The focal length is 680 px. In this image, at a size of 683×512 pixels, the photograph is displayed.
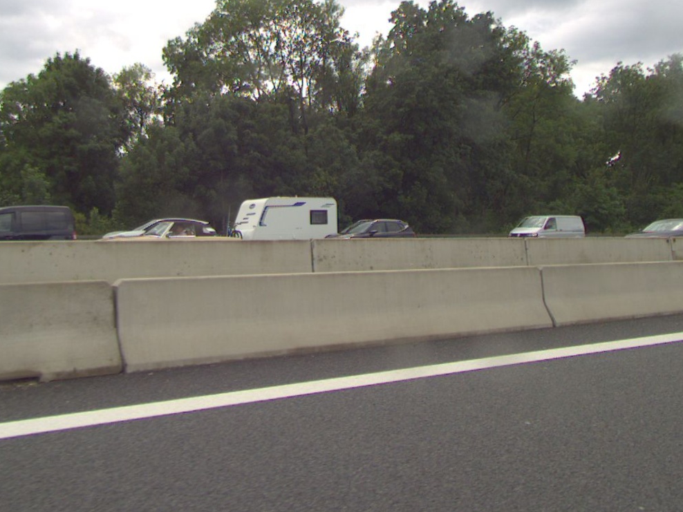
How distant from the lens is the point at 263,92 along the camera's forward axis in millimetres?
57818

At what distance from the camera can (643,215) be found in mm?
82073

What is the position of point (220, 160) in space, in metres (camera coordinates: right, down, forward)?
(-8.62, -6.50, 47.39)

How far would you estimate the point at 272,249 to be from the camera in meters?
12.2

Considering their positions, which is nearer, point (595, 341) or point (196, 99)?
point (595, 341)

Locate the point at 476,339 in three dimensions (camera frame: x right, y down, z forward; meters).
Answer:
(1.50, 0.89, 7.99)

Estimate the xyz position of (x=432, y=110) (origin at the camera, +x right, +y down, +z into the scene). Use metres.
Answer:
(7.17, -11.22, 54.91)

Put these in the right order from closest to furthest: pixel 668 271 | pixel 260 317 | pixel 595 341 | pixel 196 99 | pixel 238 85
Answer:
pixel 260 317, pixel 595 341, pixel 668 271, pixel 196 99, pixel 238 85

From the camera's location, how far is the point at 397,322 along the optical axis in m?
8.04

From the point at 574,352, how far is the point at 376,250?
6.26 m

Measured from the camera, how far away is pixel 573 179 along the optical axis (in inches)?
2742

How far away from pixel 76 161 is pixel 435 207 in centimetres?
2799

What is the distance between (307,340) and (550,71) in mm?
66173

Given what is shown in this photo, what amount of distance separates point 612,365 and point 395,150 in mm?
48352

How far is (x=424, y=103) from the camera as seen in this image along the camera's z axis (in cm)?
5374

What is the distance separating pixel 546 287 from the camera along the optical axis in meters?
9.84

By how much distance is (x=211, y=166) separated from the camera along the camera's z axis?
4828 centimetres

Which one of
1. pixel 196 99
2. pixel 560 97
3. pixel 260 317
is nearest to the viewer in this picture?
pixel 260 317

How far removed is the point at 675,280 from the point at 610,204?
2452 inches

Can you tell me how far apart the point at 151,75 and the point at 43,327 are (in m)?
65.6

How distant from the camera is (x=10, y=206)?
39056 millimetres

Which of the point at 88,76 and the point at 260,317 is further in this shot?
the point at 88,76

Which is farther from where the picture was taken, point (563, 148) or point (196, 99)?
point (563, 148)
